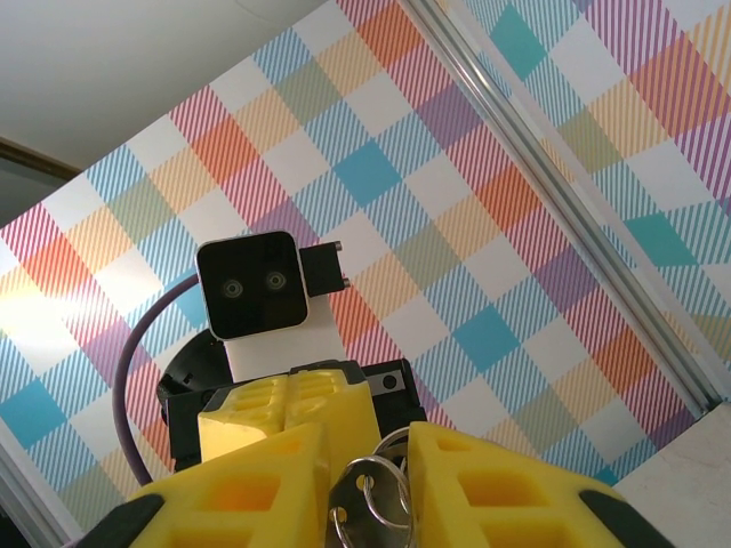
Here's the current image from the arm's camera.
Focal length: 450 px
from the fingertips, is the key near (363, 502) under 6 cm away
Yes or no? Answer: yes
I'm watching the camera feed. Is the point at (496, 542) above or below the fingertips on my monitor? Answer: below
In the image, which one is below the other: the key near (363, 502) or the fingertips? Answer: the key near (363, 502)
